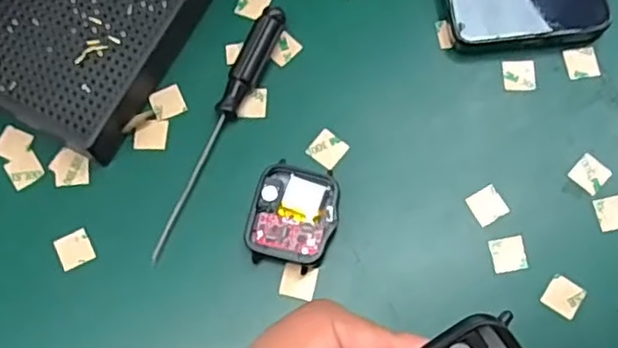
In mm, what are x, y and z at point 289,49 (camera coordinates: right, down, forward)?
(-9, -62, 330)

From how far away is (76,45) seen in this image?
0.32 meters

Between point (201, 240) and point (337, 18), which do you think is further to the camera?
point (337, 18)

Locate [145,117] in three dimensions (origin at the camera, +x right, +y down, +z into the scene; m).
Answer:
(-0.080, -0.027, 0.321)

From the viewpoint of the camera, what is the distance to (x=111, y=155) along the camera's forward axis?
1.038 feet

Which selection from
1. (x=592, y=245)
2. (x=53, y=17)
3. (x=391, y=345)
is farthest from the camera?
(x=53, y=17)

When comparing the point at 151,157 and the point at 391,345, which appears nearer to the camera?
the point at 391,345

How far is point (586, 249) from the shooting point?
0.29 meters

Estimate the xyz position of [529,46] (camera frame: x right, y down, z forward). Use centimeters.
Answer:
(10.9, -6.3, 32.4)

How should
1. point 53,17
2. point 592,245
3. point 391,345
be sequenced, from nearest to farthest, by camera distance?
point 391,345 → point 592,245 → point 53,17

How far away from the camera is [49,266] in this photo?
303 millimetres

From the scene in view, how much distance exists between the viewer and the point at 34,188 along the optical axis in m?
0.32

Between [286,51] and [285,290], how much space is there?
11.9 cm

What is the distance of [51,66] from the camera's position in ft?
1.04

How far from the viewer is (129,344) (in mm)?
292

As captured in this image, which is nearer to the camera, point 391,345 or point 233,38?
point 391,345

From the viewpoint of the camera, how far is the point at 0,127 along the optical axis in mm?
323

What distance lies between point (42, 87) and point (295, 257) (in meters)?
0.15

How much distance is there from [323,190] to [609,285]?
0.446 feet

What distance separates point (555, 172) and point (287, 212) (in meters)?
0.13

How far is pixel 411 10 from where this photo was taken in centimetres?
33.5

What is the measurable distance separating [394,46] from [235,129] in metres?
0.09

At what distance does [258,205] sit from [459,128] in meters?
0.10
